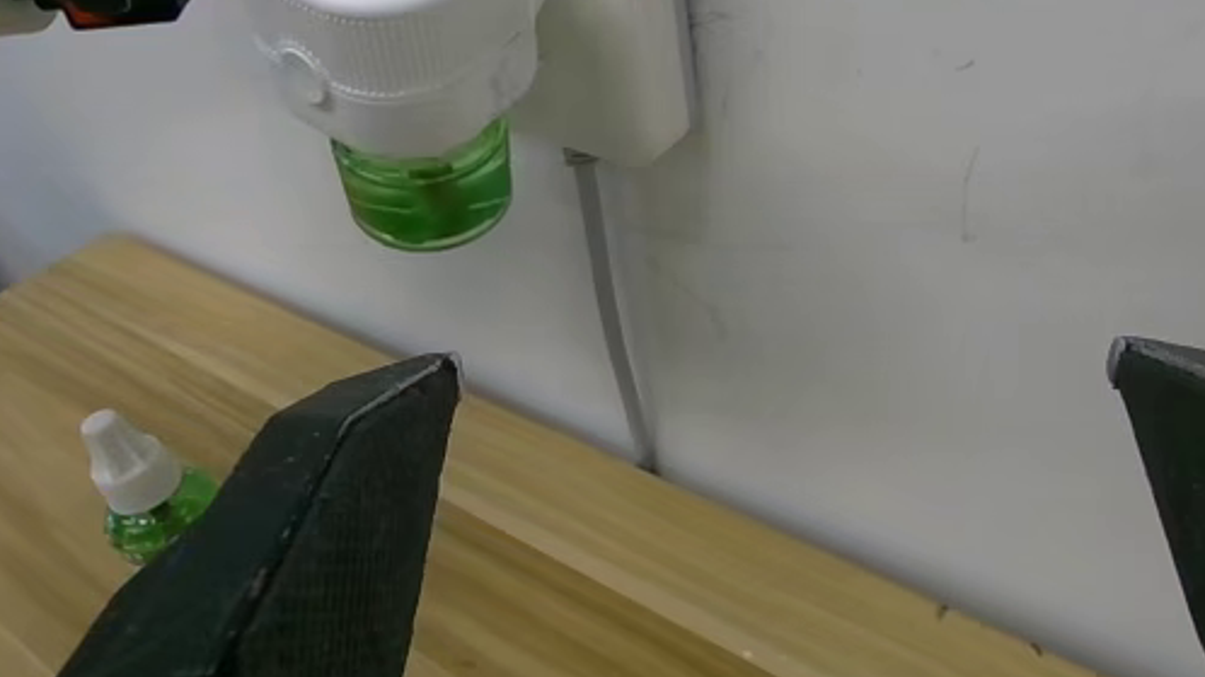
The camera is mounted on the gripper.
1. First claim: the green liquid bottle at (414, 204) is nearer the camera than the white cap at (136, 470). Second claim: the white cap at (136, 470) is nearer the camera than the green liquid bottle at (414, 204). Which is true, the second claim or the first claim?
the first claim
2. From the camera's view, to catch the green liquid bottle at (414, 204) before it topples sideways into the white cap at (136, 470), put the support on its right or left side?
left
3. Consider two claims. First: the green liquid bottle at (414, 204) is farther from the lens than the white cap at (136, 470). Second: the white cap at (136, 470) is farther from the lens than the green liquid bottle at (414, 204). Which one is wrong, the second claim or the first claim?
the first claim
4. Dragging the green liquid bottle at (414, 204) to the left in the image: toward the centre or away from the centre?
away from the centre
